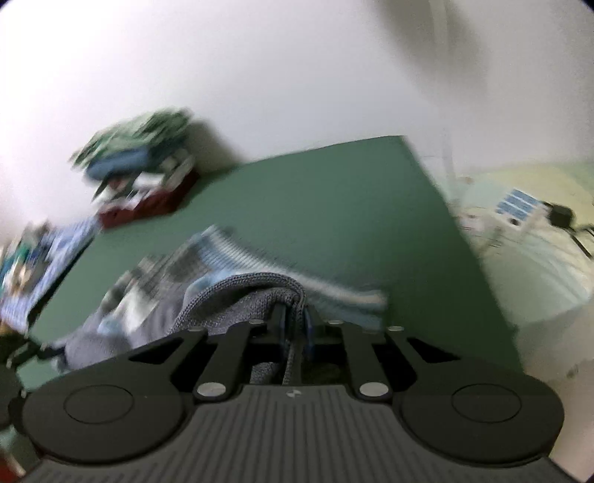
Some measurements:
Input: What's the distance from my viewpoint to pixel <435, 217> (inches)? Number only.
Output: 14.5
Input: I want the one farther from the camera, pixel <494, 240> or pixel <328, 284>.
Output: pixel <494, 240>
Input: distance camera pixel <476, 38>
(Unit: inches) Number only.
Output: 15.9
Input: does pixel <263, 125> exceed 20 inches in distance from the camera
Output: Yes
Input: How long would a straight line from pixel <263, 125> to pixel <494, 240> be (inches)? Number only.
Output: 22.4
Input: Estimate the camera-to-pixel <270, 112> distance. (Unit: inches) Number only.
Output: 23.3
